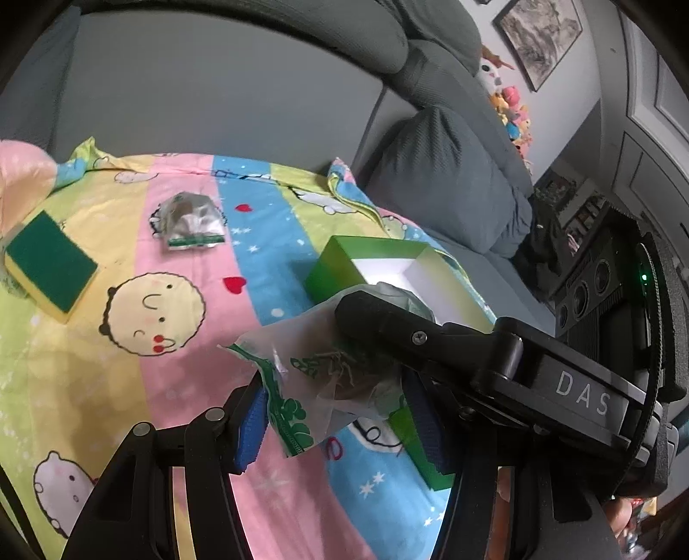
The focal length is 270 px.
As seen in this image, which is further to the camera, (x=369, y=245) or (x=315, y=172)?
(x=315, y=172)

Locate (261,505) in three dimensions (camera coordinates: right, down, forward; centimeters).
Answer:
(-5.7, 14.8, 13.7)

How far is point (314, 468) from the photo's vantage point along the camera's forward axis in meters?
0.172

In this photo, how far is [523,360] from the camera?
0.051 meters

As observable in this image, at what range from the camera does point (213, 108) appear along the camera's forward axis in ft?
1.217

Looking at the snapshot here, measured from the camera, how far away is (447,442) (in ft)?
0.216

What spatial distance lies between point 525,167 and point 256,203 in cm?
142.0

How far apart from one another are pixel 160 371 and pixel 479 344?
0.214 metres

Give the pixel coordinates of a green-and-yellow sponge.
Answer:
(47, 268)

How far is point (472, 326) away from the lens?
35.2 cm

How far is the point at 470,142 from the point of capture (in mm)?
536

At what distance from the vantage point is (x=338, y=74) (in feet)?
1.461

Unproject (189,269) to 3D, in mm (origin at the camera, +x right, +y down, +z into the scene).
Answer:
(-160, -26, 245)

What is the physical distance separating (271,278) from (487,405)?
10.32 inches

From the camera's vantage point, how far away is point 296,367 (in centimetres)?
10.6

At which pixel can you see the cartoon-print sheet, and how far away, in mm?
[163, 379], 166 mm

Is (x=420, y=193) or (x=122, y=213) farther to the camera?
(x=420, y=193)

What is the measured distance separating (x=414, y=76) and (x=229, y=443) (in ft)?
2.492

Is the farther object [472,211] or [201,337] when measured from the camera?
[472,211]
